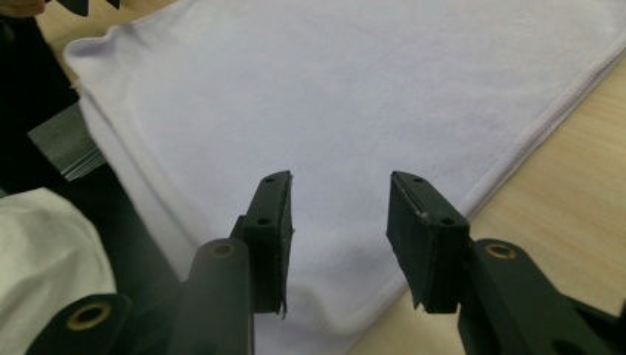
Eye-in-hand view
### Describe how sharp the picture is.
Somewhat soft and slightly blurry.

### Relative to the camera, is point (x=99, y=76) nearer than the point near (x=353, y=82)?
Nope.

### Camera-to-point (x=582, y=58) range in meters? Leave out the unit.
0.197

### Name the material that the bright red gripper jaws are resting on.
The gripper jaws are black, not red.

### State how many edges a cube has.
A cube has twelve edges.

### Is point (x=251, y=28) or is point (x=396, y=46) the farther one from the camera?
point (x=251, y=28)

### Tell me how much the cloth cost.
The photo can't show what the cloth cost.

